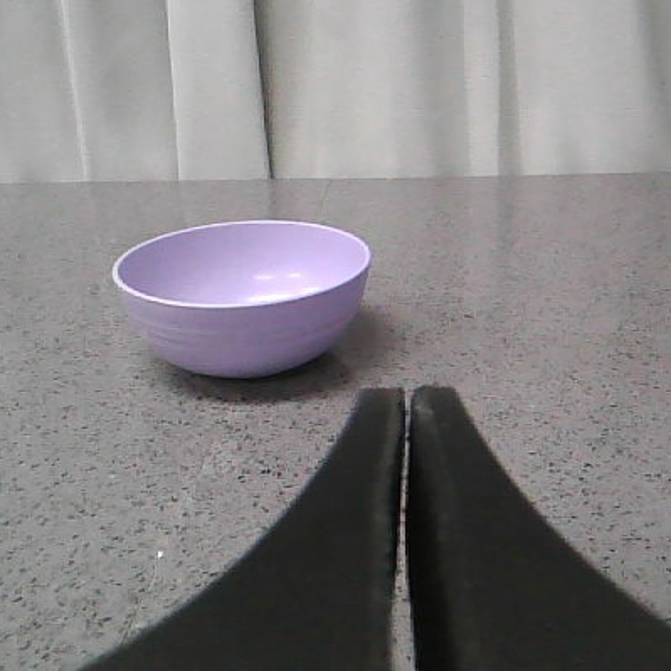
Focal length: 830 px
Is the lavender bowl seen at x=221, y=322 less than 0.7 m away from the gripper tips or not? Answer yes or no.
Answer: yes
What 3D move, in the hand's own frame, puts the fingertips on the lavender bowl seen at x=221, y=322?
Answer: 0.083 m to the left; 0.100 m down; 0.245 m forward
